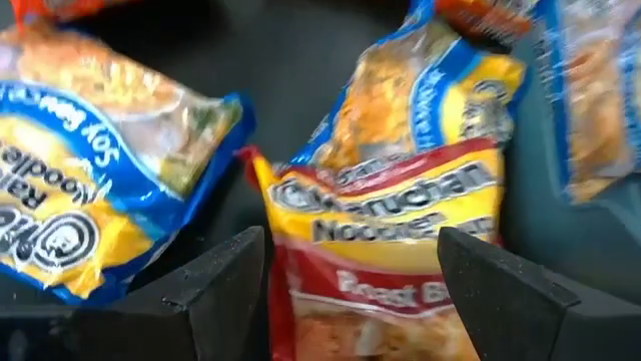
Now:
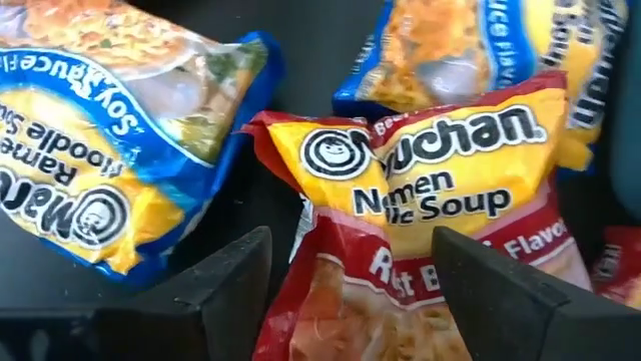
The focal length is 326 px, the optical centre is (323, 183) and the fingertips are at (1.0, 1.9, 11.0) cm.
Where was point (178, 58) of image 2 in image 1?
[165, 107]
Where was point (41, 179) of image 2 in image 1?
[6, 202]
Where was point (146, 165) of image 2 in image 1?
[121, 196]
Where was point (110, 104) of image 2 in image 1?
[95, 138]
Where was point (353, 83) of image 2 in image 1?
[308, 152]
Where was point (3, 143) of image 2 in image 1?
out of view
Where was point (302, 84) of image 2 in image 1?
[265, 144]
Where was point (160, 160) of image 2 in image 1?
[136, 192]
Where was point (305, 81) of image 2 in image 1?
[268, 142]
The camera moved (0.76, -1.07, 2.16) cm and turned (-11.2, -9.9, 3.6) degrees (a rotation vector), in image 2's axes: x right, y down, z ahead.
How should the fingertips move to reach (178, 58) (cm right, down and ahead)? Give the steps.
Match in image 1: (165, 107)
Lens distortion: small
Corrected for the turn = (165, 107) rotated by (11.2, 9.9, -3.6) degrees = (216, 52)
Disparity in x = 216 - 178 = 38 px
Pixels from centre = 216 - 323 = -107 px
Depth = (focal length * move right - pixels from centre * move ahead) / disparity = (326 * 0.76 - (-107) * 2.16) / 38 = (247.76 - (-231.12)) / 38 = 478.88 / 38 = 12.6 cm
Right of the camera = (x - centre x) * depth / focal length = (178 - 323) * 12.6 / 326 = -5.6 cm
Down from the camera = (y - centre y) * depth / focal length = (58 - 183) * 12.6 / 326 = -4.8 cm
From the fingertips = (right, down, depth) - fingertips = (-5.6, -4.8, 12.6) - (1.0, 1.9, 11.0) = (-6.6, -6.7, 1.6) cm
Would closing now pinch that exact spot? no
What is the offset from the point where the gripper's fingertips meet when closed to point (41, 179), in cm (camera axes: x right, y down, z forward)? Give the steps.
Match in image 1: (6, 202)
Lens distortion: small
Corrected for the turn = (6, 202) rotated by (11.2, 9.9, -3.6) degrees = (100, 155)
Disparity in x = 100 - 41 = 59 px
Pixels from centre = 100 - 323 = -223 px
Depth = (focal length * move right - pixels from centre * move ahead) / disparity = (326 * 0.76 - (-223) * 2.16) / 59 = (247.76 - (-481.68)) / 59 = 729.44 / 59 = 12.4 cm
Right of the camera ≈ -10.9 cm
Down from the camera ≈ -0.1 cm
From the fingertips = (right, down, depth) - fingertips = (-10.9, -0.1, 12.4) - (1.0, 1.9, 11.0) = (-11.9, -2.0, 1.4) cm
Would closing now pinch that exact spot? no
